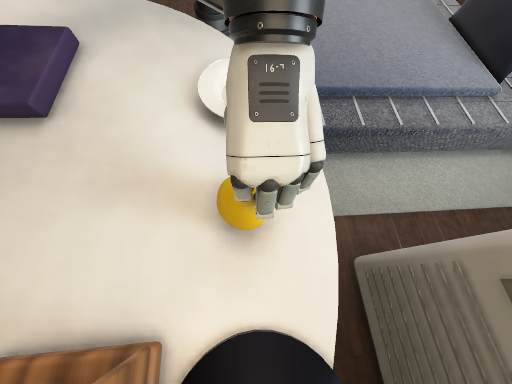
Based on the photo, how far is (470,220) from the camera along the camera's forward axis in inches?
44.41

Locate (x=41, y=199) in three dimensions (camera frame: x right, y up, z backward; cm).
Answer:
(-32.5, -1.1, -29.9)

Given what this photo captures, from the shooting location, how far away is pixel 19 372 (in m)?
0.20

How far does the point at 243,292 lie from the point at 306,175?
0.628 ft

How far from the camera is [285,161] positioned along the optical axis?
139mm

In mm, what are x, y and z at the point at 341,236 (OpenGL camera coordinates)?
(452, -235, -1043)

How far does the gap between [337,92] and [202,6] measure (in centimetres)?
77.5

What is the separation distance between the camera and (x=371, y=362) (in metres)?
0.83

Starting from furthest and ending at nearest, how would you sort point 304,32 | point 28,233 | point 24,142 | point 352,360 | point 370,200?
point 370,200, point 352,360, point 24,142, point 28,233, point 304,32

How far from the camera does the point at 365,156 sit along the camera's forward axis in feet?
4.07

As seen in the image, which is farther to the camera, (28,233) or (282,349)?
(28,233)

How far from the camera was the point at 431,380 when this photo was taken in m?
0.58

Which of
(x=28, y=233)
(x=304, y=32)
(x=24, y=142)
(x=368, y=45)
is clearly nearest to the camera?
(x=304, y=32)

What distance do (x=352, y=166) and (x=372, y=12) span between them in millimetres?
1189

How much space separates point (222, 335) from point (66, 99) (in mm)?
497

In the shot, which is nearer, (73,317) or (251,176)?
(251,176)

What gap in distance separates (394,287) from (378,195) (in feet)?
1.91

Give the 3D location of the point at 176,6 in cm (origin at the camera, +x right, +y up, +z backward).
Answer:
(-72.0, 168.0, -178.7)

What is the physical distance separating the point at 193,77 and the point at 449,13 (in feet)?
7.92

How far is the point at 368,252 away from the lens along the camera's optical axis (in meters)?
1.02

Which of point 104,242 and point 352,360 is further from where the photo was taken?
point 352,360

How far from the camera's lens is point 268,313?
25.9 cm

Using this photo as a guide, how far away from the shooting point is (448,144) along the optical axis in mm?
1207
